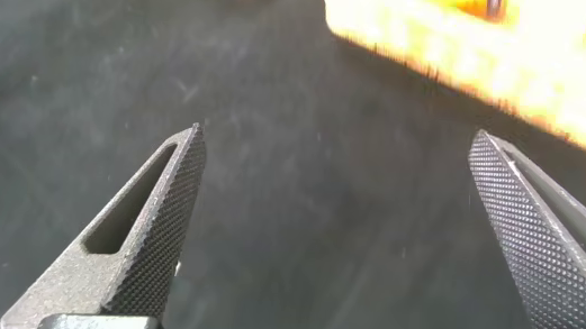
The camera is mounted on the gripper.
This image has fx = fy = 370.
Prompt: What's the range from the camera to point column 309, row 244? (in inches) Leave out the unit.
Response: 11.3

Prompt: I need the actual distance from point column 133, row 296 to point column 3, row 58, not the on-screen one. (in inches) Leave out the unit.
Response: 21.8

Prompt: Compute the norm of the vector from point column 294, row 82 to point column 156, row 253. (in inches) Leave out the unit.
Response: 10.7

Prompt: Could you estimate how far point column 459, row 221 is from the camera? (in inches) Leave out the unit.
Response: 10.2

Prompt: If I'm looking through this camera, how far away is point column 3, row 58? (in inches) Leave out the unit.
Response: 19.2

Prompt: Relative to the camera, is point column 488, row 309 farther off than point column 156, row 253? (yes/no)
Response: yes

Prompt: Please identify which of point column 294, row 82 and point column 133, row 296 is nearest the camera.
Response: point column 133, row 296

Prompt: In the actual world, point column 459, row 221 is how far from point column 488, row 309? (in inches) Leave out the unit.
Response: 2.3

